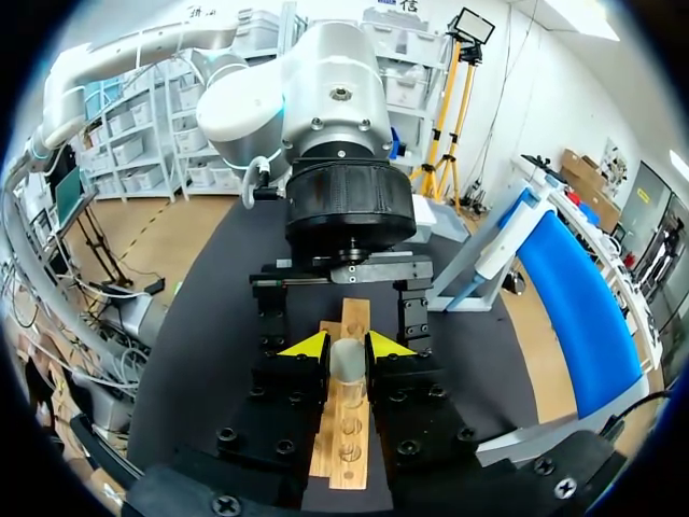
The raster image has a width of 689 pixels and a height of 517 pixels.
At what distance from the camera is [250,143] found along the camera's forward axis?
19.9 centimetres

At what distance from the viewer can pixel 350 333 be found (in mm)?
262

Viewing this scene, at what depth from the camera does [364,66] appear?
0.14m

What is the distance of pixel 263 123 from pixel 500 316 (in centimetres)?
51.5

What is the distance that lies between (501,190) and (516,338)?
2.67 metres

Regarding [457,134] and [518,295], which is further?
[457,134]

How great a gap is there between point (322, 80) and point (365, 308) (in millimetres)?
258

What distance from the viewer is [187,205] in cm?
190.9

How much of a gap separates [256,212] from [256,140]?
408 millimetres

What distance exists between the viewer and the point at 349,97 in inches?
5.42

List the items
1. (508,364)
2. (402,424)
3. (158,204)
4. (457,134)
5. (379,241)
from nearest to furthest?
(402,424)
(379,241)
(508,364)
(457,134)
(158,204)

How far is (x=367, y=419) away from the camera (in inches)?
7.27

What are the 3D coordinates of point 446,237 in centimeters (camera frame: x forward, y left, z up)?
(53.3, -24.3, 3.5)

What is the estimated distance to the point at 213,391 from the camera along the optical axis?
0.802ft

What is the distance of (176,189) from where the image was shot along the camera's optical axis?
1.95m

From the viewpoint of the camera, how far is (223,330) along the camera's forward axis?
1.064ft

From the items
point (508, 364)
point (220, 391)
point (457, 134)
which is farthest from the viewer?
point (457, 134)

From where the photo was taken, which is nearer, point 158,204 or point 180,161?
point 180,161

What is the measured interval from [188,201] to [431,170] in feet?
7.75

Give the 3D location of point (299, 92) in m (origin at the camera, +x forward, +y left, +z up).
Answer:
(0.142, 0.038, 0.123)

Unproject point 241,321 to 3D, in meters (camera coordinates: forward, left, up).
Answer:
(0.343, 0.183, -0.119)

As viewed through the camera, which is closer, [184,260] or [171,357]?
[171,357]

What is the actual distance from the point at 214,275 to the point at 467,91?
6.619 feet
